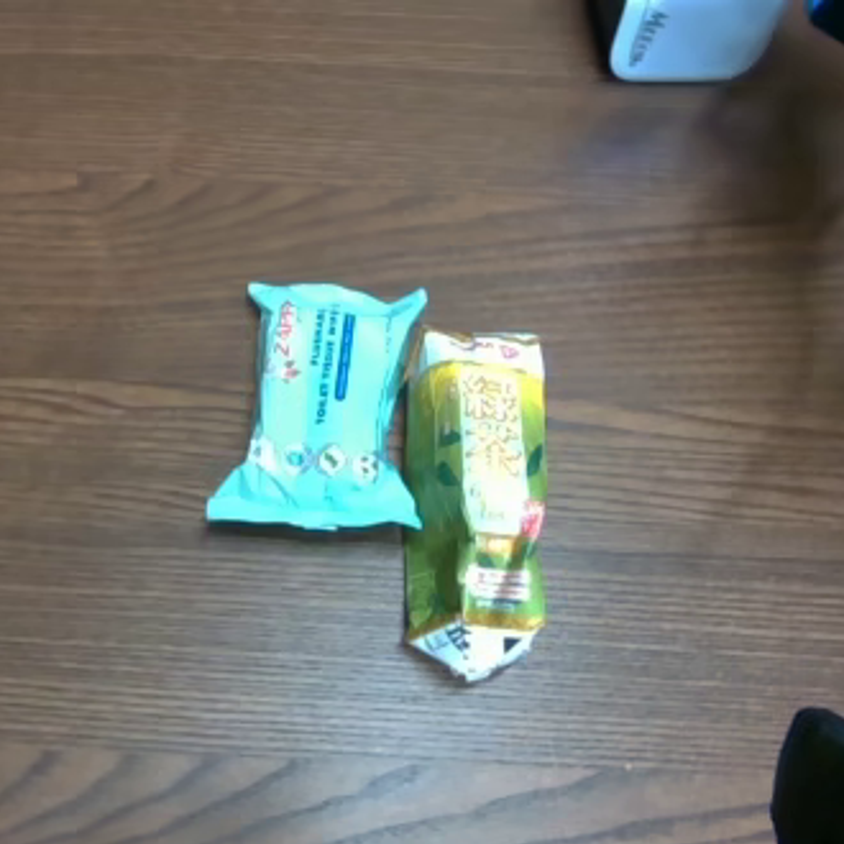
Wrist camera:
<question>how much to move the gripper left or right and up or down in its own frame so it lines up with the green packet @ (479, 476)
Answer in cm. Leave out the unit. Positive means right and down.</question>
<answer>5.9, 7.3</answer>
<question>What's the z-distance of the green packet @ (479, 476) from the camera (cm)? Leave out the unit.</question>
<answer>31.9</answer>
